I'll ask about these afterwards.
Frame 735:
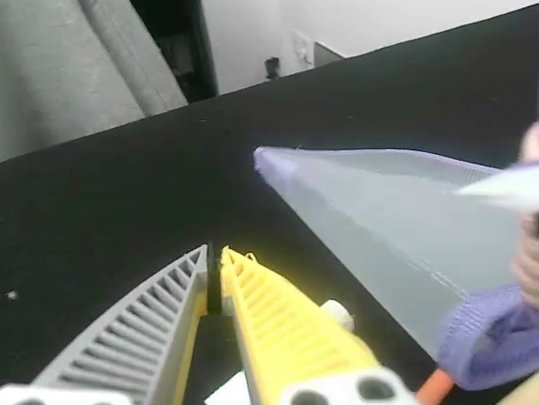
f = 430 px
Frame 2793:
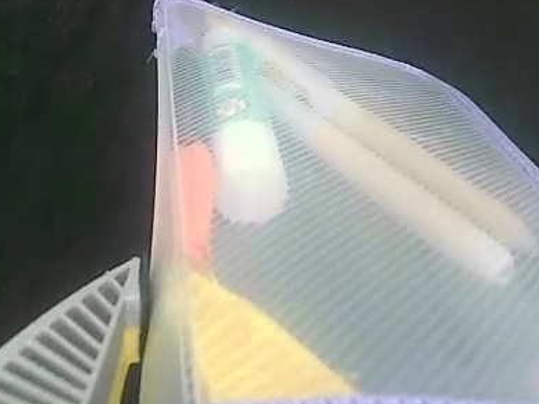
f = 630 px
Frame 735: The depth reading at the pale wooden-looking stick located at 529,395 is 201 millimetres.
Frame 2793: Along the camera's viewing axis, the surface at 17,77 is 229 millimetres out.
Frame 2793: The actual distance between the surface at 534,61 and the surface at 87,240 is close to 232 millimetres.
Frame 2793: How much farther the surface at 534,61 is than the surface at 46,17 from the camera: 90 millimetres.
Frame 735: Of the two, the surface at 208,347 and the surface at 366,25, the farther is the surface at 366,25.
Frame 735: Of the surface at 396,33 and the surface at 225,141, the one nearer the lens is the surface at 225,141.
